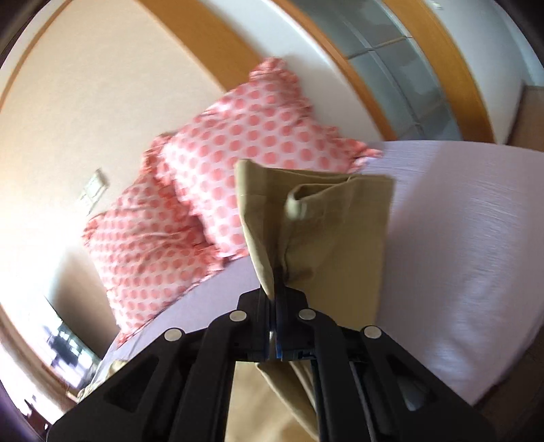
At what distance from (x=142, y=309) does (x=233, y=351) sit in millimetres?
589

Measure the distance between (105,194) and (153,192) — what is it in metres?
0.26

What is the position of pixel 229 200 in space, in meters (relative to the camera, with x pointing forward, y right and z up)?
(0.434, -0.088, 0.044)

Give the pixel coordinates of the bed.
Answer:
(476,238)

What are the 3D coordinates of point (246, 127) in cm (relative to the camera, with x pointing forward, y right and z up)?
(44.0, -5.7, 21.2)

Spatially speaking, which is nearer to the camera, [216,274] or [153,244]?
[216,274]

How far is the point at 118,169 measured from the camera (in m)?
0.56

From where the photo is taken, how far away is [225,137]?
44.3 centimetres

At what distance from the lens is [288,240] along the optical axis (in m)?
0.12

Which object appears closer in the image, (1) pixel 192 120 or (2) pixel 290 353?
(2) pixel 290 353

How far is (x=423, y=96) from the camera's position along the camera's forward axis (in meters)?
0.88

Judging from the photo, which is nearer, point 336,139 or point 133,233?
point 336,139

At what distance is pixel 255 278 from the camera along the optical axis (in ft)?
1.14

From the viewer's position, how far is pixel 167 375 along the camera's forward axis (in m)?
0.04

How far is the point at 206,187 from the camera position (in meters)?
0.45

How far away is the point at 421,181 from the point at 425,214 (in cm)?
8.1

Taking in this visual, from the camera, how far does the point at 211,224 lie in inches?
19.03

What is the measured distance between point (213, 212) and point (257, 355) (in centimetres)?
42.2
